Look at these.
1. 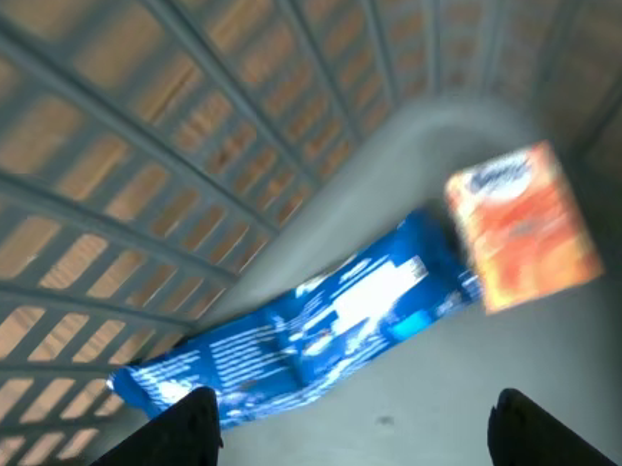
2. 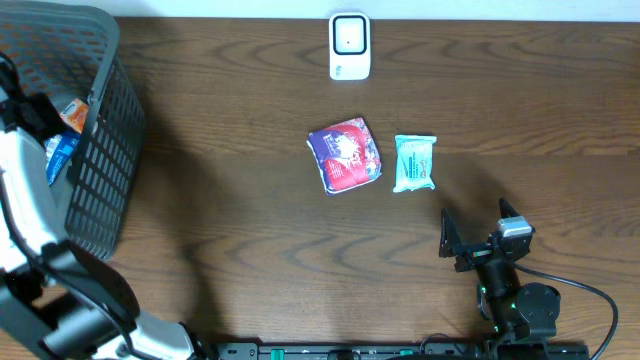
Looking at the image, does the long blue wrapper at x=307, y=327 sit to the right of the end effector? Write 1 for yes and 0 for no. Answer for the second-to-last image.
0
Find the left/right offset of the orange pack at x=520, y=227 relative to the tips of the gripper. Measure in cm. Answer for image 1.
Best guess: 8.4 cm right.
